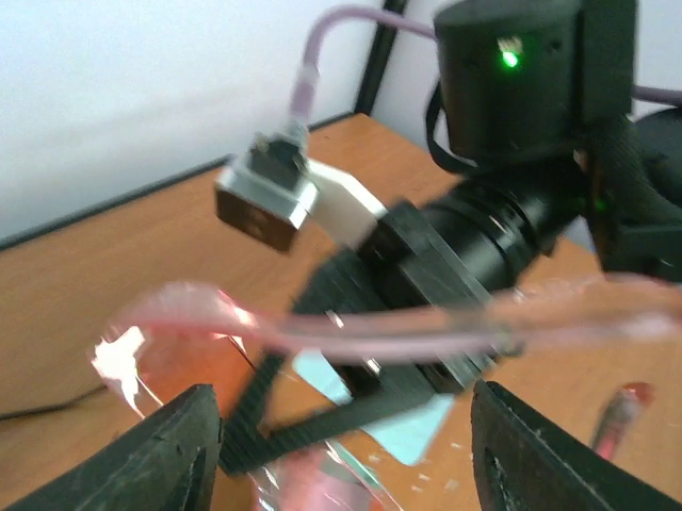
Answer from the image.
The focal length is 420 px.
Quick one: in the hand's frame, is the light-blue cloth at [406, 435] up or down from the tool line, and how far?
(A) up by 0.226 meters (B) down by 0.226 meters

B

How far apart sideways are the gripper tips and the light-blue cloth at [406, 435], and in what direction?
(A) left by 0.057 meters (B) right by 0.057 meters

B

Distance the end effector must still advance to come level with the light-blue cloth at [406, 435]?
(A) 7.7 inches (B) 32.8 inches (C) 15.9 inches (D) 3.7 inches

A

